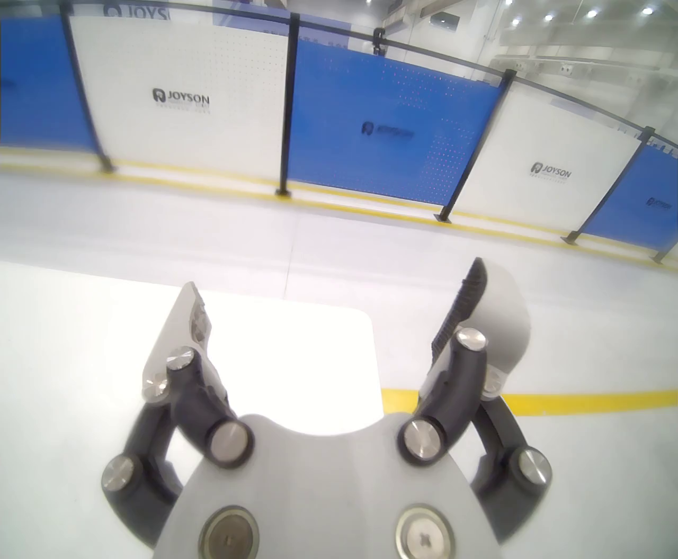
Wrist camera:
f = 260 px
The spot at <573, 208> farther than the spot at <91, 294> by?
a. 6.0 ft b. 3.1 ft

a. 6.0 ft

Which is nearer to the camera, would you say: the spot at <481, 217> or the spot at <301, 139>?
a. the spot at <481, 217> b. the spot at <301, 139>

b. the spot at <301, 139>

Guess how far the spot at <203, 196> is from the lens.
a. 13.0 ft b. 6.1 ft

b. 6.1 ft

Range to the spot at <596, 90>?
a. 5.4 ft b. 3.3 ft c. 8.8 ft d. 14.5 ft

a. 5.4 ft

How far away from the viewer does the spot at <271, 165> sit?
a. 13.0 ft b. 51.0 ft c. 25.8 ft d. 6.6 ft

d. 6.6 ft

